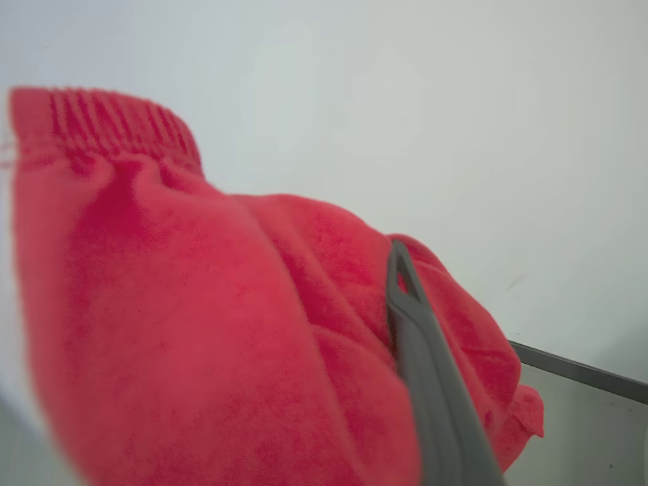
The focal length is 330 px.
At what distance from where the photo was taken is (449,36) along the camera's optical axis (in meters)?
0.35

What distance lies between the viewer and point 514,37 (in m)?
0.32

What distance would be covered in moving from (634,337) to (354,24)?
54.0cm

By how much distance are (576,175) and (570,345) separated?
28.1cm

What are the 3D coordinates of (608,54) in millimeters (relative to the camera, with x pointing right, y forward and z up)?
(271, 277, 181)

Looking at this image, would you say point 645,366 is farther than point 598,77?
Yes

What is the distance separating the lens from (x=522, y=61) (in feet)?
1.08

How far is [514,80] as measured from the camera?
0.34 meters

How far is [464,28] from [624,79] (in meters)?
0.17

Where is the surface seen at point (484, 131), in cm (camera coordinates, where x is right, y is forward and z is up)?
(19.4, 38.0, 13.5)

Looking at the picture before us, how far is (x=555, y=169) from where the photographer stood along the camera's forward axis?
0.36 m

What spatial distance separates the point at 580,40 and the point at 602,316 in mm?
354

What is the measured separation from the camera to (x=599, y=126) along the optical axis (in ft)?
1.02

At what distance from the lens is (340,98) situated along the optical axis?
0.39 m

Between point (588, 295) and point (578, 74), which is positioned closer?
point (578, 74)

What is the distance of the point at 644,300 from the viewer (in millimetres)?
365

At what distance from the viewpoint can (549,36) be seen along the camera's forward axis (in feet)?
0.99

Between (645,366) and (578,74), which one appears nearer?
(578,74)

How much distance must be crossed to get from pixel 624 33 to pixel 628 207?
0.591 ft

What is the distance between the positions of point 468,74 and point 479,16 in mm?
57

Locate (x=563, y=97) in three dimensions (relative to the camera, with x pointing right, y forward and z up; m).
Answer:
(0.254, 0.319, 0.155)
